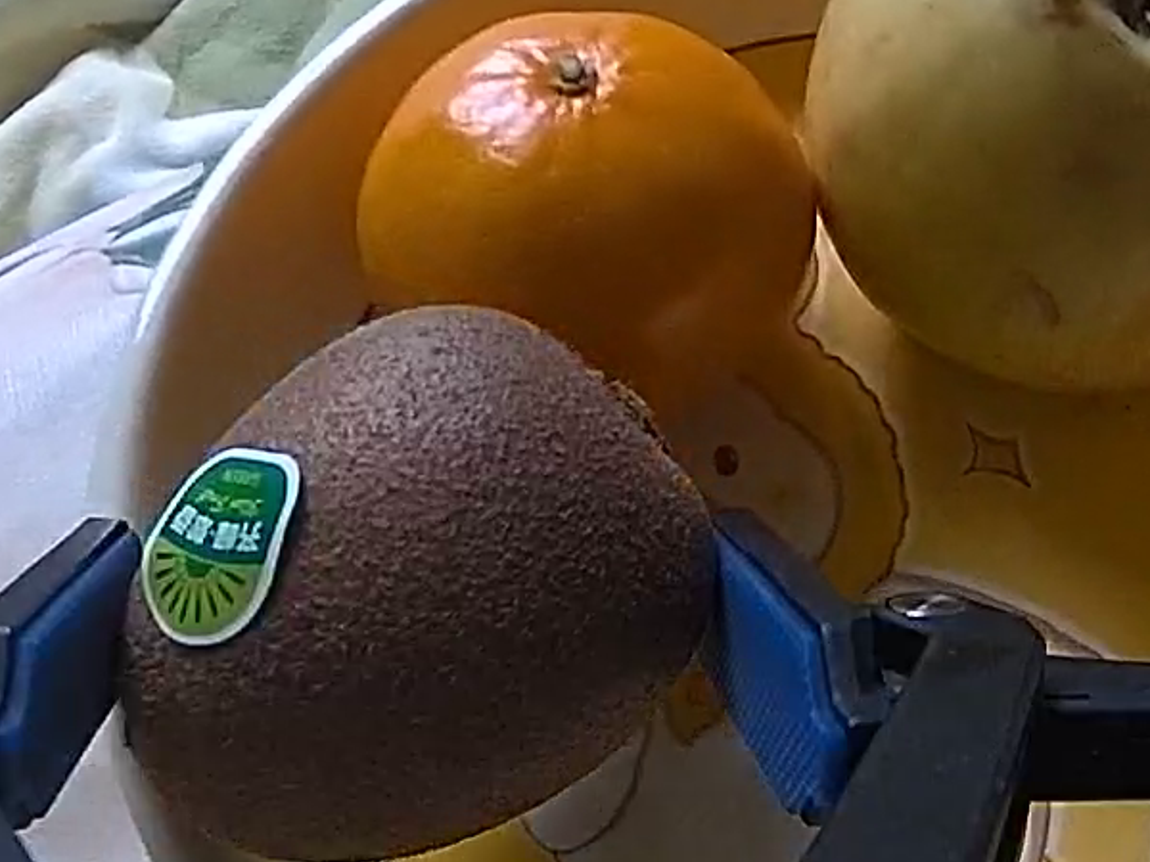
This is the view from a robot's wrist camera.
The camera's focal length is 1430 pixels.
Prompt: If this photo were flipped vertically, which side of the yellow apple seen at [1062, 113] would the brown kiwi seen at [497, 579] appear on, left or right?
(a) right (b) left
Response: (b)

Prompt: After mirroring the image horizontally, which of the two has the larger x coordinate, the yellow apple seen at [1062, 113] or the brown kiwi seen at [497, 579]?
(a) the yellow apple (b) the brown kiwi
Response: (b)

